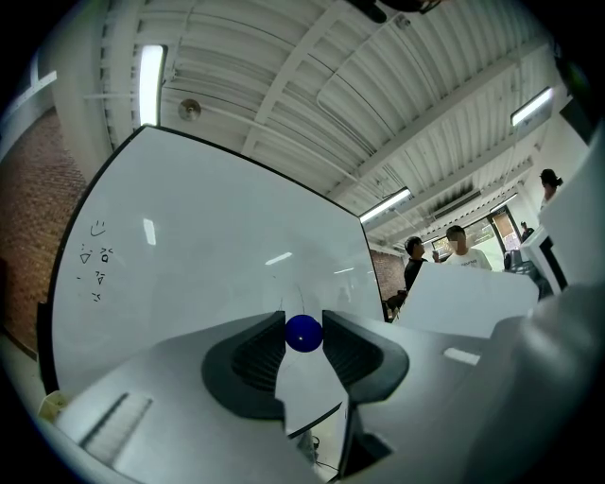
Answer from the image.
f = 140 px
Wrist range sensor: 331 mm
Prompt: How far back from the lens is point (x=244, y=145)? Give it in cm. Just the number.
Response: 134.5

Prompt: Which one is closer to the lens, point (x=351, y=271) or point (x=303, y=261), in this image?
Response: point (x=303, y=261)

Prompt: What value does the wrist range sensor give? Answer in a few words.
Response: 331 mm

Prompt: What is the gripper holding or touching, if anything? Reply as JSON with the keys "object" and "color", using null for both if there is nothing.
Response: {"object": "ball", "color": "blue"}

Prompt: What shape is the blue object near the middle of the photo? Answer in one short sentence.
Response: The blue object is round, like a ball.

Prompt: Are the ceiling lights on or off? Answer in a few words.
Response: They are on.

Prompt: Which one is farther, camera-wise: point (x=285, y=127) or the spot at (x=303, y=333)?
Response: point (x=285, y=127)

